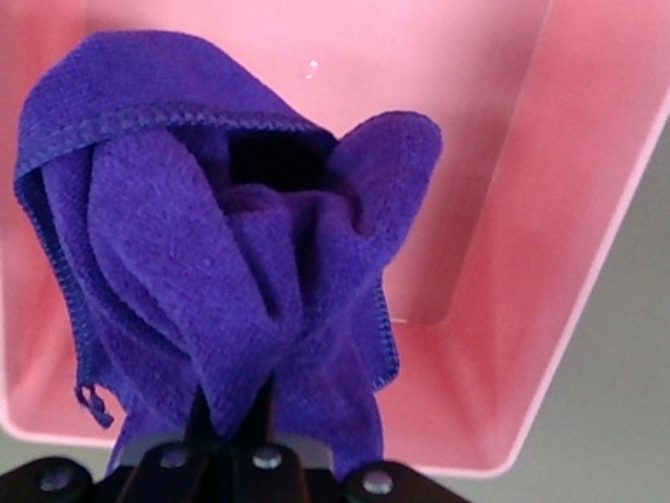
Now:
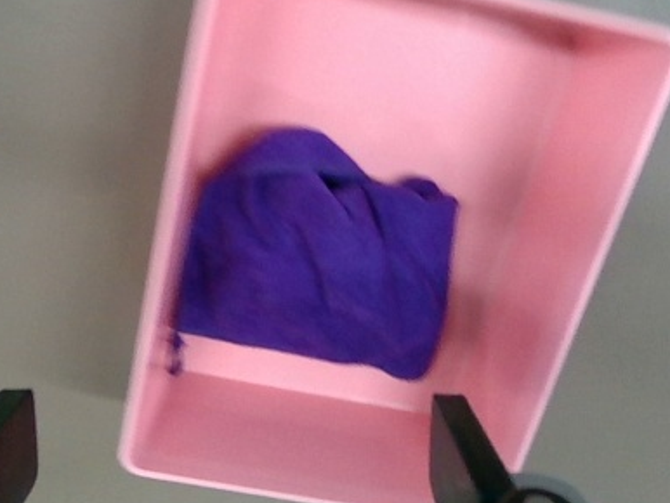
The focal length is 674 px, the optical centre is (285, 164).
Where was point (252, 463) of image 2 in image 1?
hidden
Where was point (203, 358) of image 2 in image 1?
hidden
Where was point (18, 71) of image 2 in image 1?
out of view
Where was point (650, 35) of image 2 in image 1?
out of view
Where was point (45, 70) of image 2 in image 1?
out of view
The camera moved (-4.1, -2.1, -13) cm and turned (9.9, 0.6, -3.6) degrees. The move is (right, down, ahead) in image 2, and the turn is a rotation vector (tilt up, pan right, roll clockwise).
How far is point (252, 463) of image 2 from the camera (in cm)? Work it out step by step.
In image 1: hidden, so can't triangulate
Estimated depth ~ 42.6 cm
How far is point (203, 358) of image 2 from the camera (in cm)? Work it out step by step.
In image 1: hidden, so can't triangulate
Estimated depth ~ 49.4 cm
